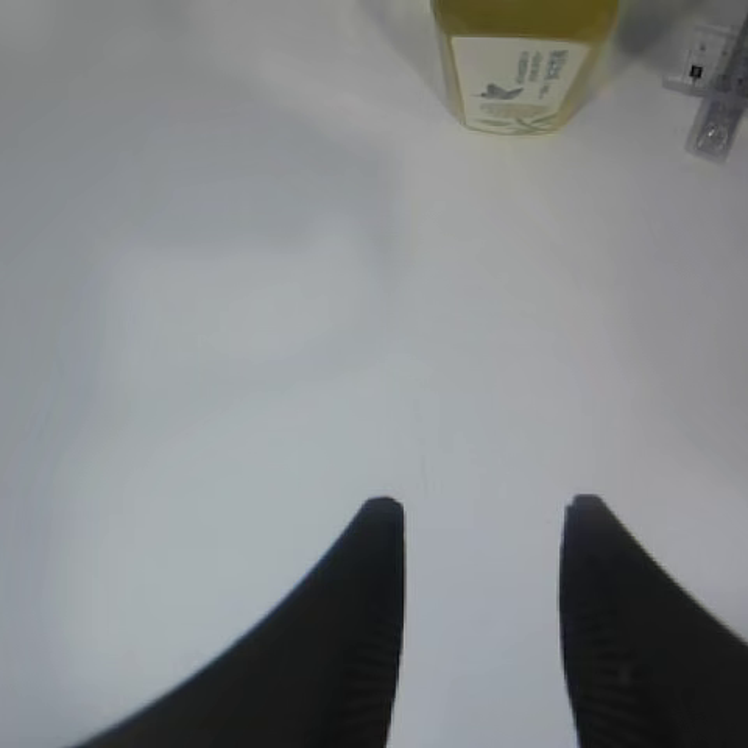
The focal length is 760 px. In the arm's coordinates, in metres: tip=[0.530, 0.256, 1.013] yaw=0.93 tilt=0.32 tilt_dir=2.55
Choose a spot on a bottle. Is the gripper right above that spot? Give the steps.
Bottle: at (524, 63)
Where the gripper would land: (482, 391)
Gap right in the image ≈ 0.013 m
Gap up in the image ≈ 0.122 m
Image right, in the arm's axes = (cos(yaw), sin(yaw)) = (cos(0.93), sin(0.93)) = (0.598, 0.802)
Image up, in the arm's axes = (-sin(yaw), cos(yaw)) = (-0.802, 0.598)
Move = gap right × image right + gap up × image up = 0.013 × (0.598, 0.802) + 0.122 × (-0.802, 0.598) = (-0.090, 0.083) m
Goal = tip + move = (0.530, 0.256) + (-0.090, 0.083) = (0.440, 0.339) m
Length of the move = √((-0.090)² + 0.083²) = 0.122 m
Lined up (within 0.02 m)? 0.122 ≥ 0.02, so no
